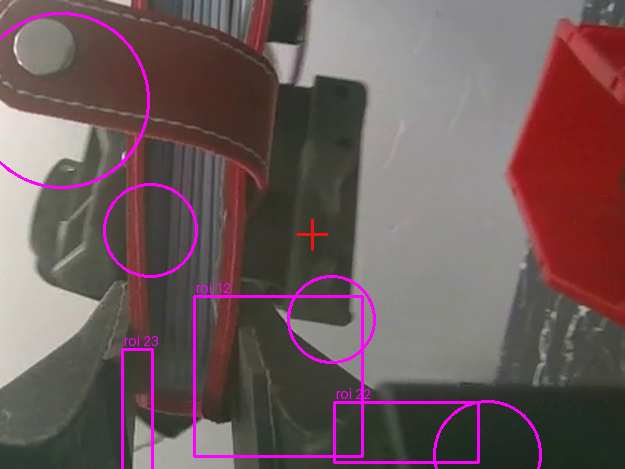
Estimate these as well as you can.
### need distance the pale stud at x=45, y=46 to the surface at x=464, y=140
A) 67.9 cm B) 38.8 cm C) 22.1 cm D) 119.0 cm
A

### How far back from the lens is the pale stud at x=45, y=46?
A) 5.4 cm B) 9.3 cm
B

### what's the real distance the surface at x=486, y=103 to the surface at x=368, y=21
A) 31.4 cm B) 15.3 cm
B

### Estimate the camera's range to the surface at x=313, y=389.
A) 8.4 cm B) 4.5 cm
A

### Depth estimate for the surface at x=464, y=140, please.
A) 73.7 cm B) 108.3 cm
A

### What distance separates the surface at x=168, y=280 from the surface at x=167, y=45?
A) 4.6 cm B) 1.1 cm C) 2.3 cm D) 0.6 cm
A

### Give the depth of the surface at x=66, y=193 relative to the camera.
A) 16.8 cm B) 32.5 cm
B

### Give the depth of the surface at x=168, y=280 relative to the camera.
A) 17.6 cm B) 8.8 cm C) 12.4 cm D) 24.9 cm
C

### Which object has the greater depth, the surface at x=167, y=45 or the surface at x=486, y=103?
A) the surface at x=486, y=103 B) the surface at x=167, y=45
A

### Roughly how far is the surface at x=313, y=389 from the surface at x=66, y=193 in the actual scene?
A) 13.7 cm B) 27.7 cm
B

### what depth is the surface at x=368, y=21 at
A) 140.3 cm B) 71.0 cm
B

